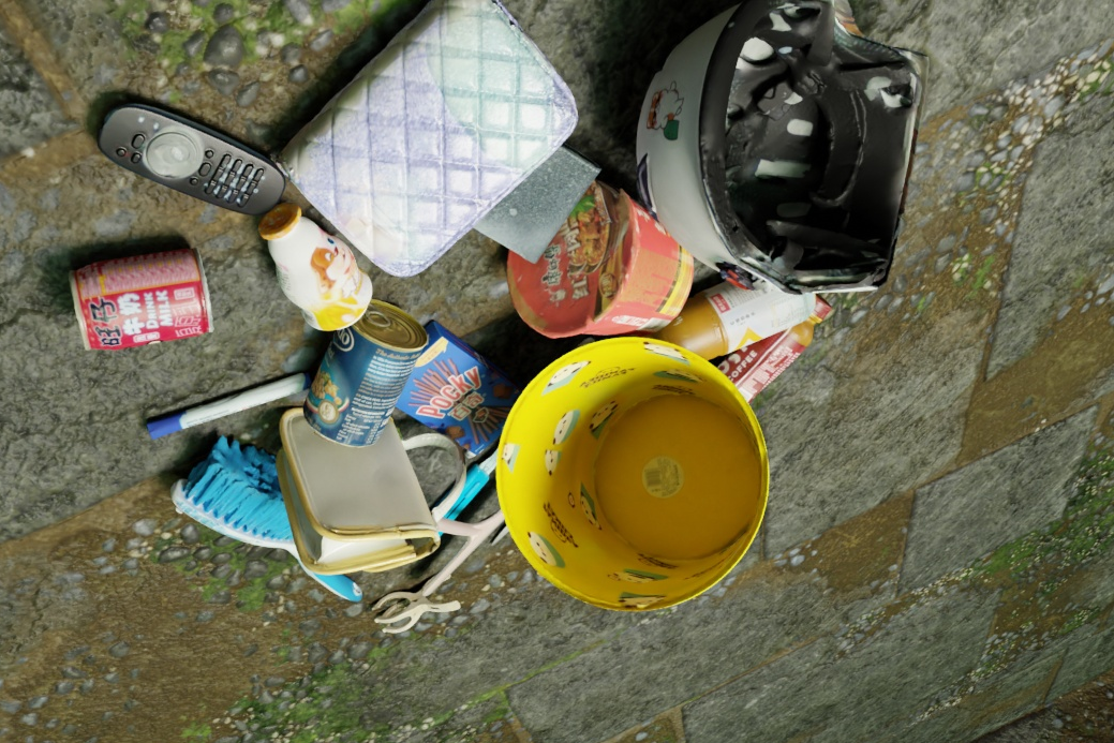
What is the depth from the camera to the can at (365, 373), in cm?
85.3
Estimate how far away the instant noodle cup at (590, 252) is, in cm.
84.2
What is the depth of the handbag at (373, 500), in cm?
89.5
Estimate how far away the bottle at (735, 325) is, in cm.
98.2
